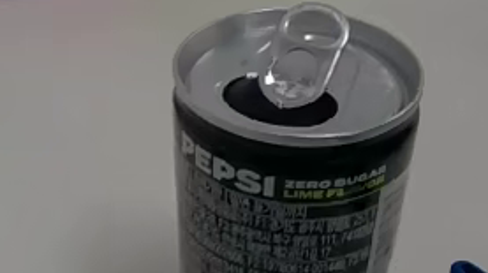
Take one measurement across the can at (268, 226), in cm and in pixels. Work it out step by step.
Real span ≈ 4.8 cm
Opposite edges: (178, 226), (397, 226)
Span in the image = 397 - 178 = 219 px
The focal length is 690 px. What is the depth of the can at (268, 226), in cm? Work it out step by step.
Distance = focal length · real span / span in the image = 690 · 4.8 / 219 = 15.1 cm
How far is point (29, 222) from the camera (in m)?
0.255
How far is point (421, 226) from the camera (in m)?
0.246
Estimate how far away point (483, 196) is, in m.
0.259
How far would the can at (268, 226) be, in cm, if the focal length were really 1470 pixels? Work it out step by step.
Distance = focal length · real span / span in the image = 1470 · 4.8 / 219 = 32.2 cm
